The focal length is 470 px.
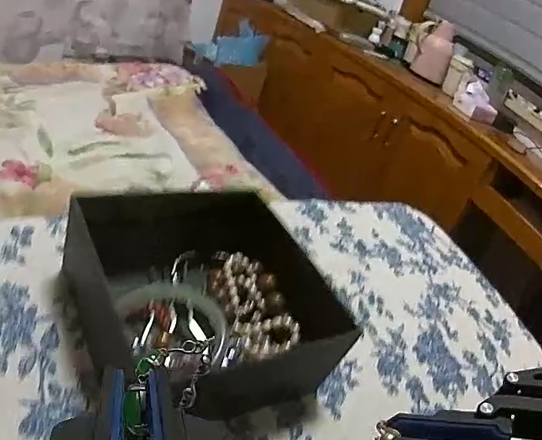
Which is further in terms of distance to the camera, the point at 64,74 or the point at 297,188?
the point at 64,74

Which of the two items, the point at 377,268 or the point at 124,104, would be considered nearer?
the point at 377,268

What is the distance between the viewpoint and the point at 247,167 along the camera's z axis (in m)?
1.085

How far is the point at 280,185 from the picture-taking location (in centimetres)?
109.4

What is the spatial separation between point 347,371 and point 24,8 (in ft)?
6.485

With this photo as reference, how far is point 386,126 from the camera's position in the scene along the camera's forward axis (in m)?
1.581

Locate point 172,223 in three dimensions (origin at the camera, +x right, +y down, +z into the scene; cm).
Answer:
(-6.2, 0.2, 29.4)

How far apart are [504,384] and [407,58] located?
1.795 meters

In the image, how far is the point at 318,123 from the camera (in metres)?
1.814

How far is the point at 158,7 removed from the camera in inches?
78.43

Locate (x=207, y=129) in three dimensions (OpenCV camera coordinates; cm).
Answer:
(-15.8, -23.6, 121.4)

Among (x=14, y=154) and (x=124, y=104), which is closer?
(x=14, y=154)

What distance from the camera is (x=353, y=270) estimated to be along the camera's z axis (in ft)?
1.301

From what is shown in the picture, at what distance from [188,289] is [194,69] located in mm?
1393

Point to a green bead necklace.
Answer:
[135, 428]

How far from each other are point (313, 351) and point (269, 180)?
876 millimetres

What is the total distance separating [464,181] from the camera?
138.1 cm

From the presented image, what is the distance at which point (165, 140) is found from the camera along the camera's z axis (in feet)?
3.532
